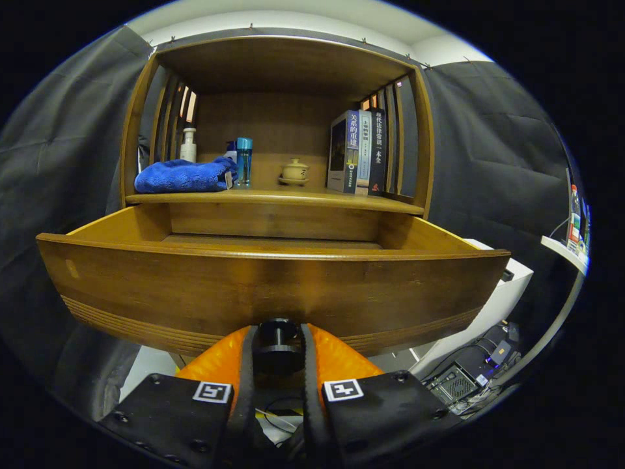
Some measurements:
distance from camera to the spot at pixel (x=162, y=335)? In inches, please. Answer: 5 in.
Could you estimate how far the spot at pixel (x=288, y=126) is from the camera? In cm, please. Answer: 60 cm.
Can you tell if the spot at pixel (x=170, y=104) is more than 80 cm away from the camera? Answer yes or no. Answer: No.
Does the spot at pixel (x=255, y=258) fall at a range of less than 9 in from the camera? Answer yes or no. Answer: Yes.
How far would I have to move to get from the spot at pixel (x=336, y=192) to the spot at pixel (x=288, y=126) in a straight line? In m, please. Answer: 0.33 m.
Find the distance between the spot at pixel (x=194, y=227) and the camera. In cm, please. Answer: 42 cm.
